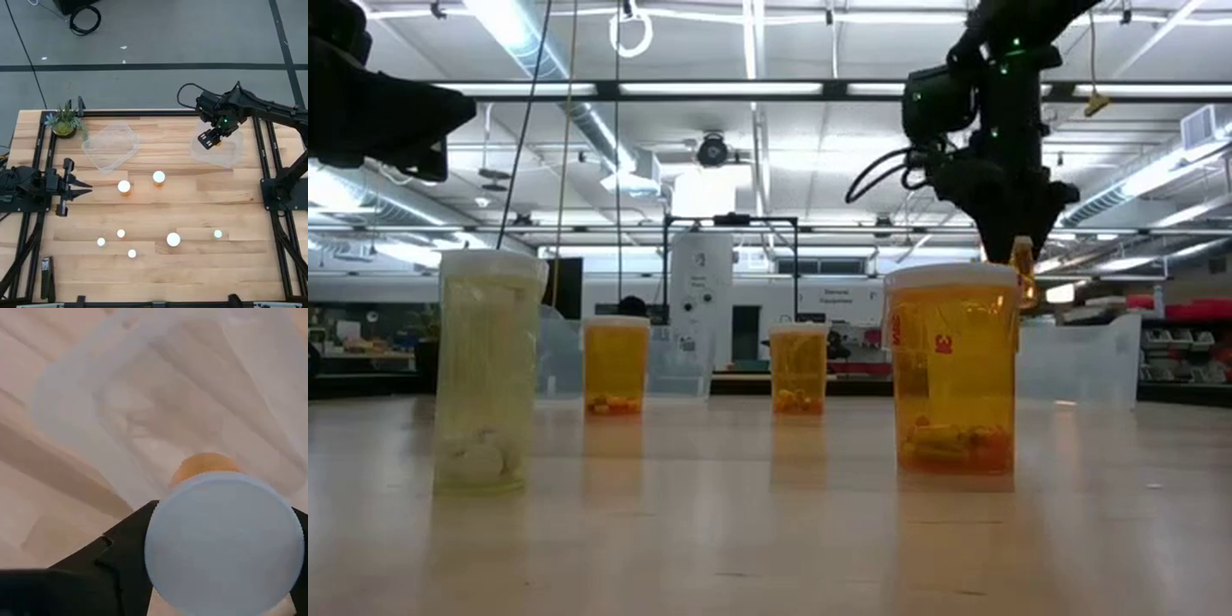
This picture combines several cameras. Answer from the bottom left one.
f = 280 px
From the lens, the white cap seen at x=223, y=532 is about 72 mm away.
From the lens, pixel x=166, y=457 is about 236 mm away.
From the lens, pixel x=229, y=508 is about 71 mm away.
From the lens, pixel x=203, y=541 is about 73 mm away.
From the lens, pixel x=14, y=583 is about 37 mm away.
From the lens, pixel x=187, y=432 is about 230 mm away.
